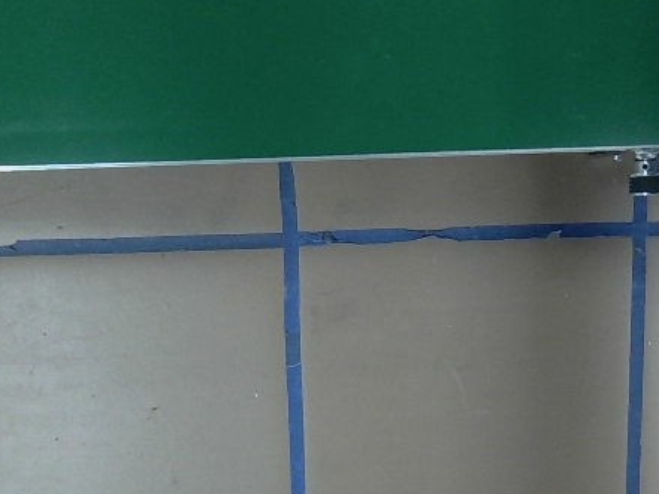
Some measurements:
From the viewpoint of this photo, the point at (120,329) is 455 mm away.
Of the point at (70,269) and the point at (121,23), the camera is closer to the point at (121,23).
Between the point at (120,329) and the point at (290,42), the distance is 213 mm.
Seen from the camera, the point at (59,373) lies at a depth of 454 mm.
